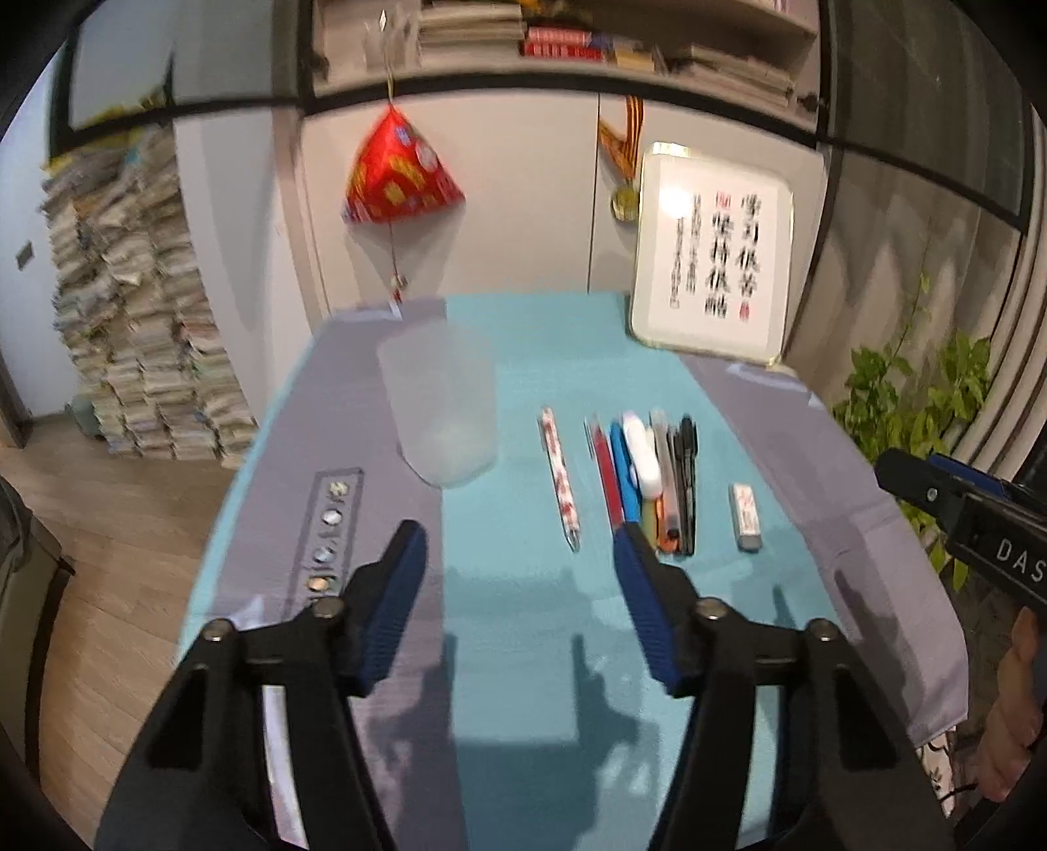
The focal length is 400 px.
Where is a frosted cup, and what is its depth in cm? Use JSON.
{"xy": [456, 429], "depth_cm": 25.2}
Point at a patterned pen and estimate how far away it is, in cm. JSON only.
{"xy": [568, 515], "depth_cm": 25.7}
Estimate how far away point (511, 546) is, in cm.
24.4
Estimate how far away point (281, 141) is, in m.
0.445
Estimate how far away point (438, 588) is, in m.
0.220
